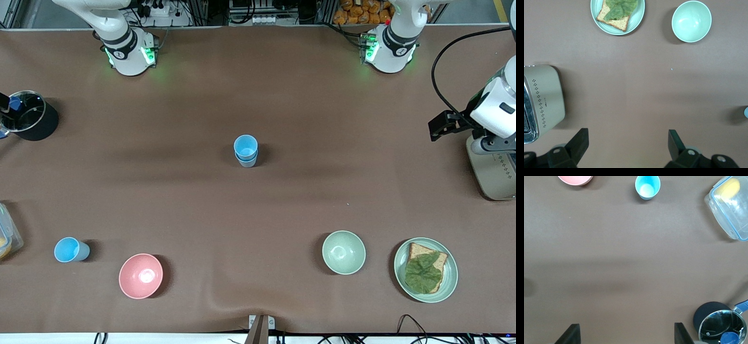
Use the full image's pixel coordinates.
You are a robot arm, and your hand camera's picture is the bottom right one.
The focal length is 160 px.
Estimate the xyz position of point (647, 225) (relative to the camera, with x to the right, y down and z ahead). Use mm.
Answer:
(42, -124, 590)

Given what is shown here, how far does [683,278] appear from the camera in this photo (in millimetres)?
612

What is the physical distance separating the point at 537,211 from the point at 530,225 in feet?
0.20

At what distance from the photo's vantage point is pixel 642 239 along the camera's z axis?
1.961ft

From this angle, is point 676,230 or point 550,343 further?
point 550,343

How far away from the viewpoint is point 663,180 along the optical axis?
566 millimetres

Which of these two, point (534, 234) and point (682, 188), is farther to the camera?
point (534, 234)

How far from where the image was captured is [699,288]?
2.018 ft

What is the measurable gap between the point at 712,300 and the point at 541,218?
72.7cm

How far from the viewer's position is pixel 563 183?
58.2cm

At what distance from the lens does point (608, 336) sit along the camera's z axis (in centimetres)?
65.9

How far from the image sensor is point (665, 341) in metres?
0.65

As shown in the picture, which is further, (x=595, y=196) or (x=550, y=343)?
(x=550, y=343)

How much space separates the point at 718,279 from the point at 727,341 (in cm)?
22.1

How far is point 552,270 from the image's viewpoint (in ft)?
2.06

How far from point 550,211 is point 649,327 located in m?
0.59

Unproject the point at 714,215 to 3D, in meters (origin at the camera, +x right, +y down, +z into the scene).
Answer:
(0.281, -0.162, 0.576)
